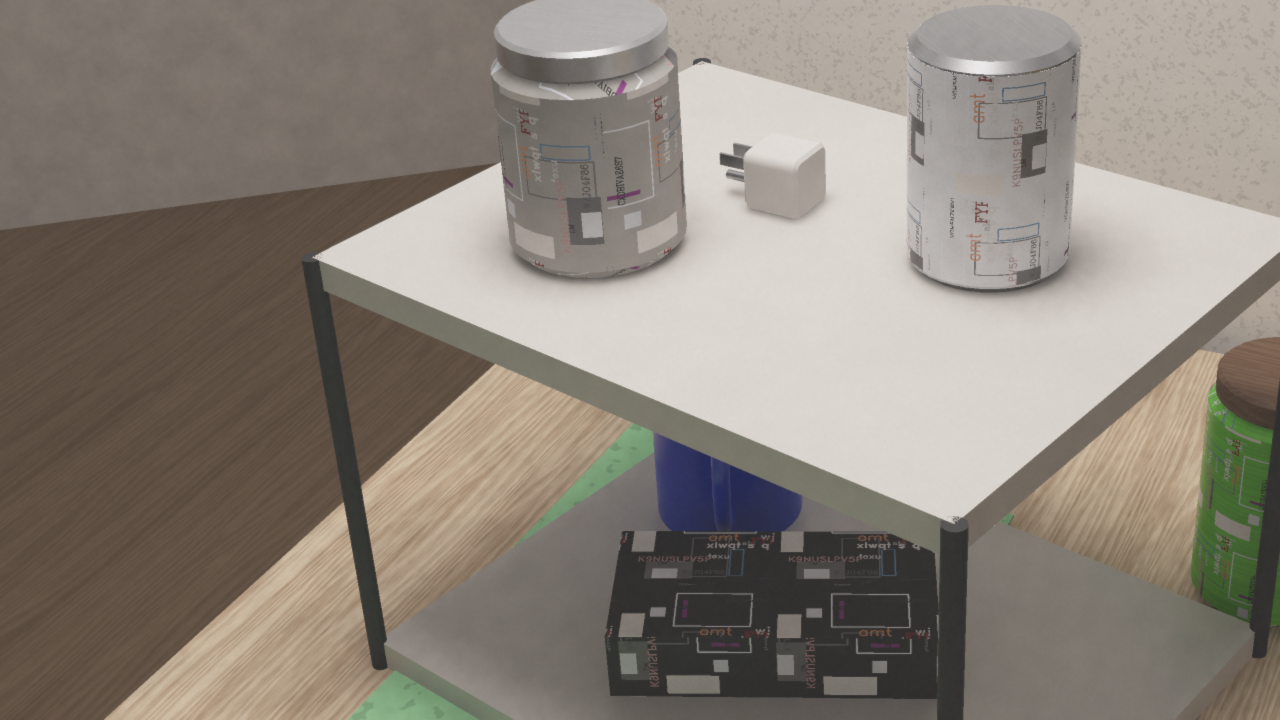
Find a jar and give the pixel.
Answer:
(589, 135)

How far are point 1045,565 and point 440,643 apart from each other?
1.106 feet

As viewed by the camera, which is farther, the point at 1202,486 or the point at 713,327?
the point at 1202,486

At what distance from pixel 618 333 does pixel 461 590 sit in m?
0.291

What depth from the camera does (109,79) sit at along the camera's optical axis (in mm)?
3473

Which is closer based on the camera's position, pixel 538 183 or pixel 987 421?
pixel 987 421

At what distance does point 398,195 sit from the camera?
359.5cm

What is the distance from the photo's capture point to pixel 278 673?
1064 mm

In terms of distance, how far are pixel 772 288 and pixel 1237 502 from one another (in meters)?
0.303

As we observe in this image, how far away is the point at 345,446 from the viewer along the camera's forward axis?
3.234 feet

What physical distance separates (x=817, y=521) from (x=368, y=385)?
1.959 m

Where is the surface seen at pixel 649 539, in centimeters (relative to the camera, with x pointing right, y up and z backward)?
(0.5, -9.8, -105.1)

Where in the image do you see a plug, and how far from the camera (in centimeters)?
(779,174), 92.5 centimeters

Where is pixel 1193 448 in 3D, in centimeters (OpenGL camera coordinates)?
(34.2, -5.5, -119.3)

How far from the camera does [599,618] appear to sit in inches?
41.74

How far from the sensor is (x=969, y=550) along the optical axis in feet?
3.580

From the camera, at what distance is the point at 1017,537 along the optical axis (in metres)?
1.099

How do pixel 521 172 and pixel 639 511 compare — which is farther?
pixel 639 511

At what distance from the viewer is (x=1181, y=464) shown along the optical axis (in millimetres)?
1179
